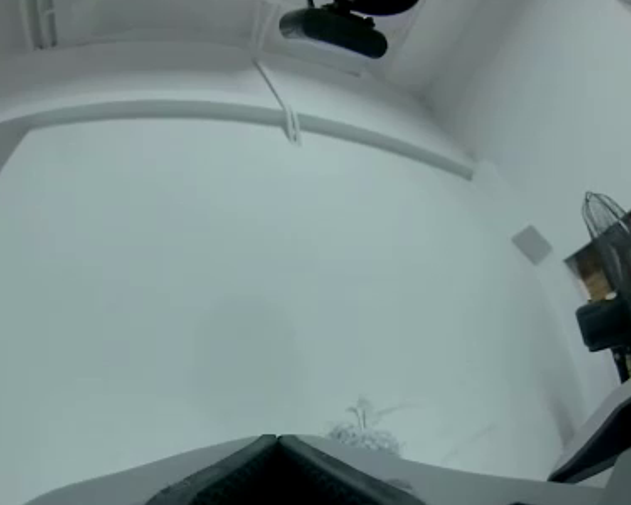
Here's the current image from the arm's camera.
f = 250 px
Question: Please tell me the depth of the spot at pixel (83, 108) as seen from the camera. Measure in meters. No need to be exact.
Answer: Looks like 0.64 meters.

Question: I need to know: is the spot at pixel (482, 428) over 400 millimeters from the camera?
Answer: Yes.

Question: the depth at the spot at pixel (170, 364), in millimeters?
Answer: 338 millimeters, roughly.

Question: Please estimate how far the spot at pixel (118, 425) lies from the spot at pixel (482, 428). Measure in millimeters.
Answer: Close to 794 millimeters.

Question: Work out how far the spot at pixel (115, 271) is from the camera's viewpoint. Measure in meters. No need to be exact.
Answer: Looks like 0.40 meters.

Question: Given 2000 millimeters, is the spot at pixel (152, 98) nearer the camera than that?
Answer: Yes.

